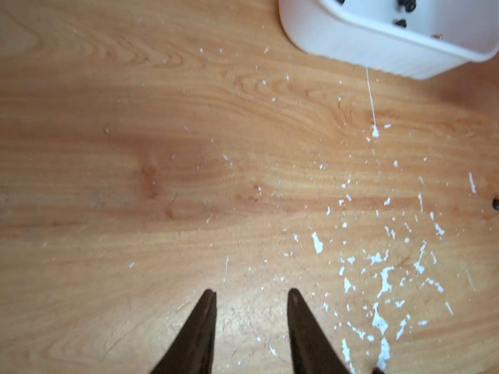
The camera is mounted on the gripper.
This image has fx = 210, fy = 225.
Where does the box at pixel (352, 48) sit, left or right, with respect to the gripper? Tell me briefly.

I'd say right.

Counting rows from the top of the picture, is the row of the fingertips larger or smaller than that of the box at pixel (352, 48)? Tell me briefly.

The row number is larger for the fingertips.

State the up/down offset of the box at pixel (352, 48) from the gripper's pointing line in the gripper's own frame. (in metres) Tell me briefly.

Jog 0.103 m up.

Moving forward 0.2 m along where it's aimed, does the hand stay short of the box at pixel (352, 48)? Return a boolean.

false

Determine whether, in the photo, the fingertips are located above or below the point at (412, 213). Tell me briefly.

The fingertips appear below the point at (412, 213) in the photo.

